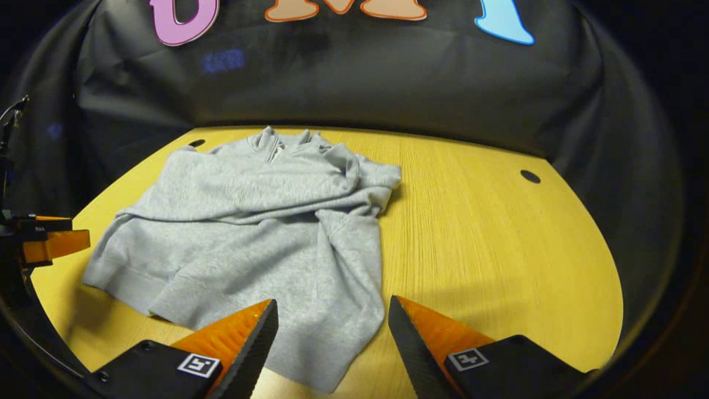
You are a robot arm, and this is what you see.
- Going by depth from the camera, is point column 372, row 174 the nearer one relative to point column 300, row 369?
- No.
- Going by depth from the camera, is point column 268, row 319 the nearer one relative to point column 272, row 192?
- Yes.
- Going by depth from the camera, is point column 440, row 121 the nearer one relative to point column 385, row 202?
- No.
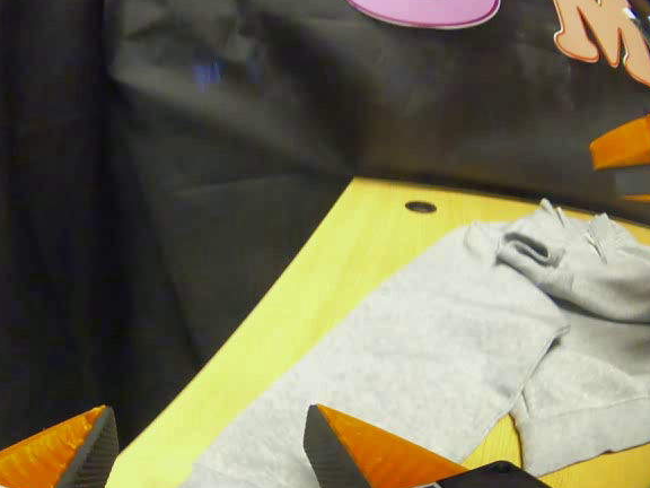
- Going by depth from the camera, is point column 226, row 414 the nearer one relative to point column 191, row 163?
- Yes.
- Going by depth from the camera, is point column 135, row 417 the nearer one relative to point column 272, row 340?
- No.
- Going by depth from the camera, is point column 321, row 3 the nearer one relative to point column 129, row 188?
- Yes.
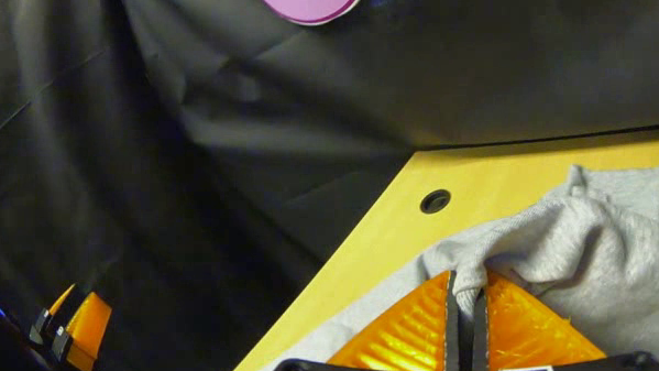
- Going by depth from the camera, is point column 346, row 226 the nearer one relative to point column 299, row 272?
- Yes.
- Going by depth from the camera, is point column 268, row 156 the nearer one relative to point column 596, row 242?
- No.
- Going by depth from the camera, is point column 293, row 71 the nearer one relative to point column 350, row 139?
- Yes.
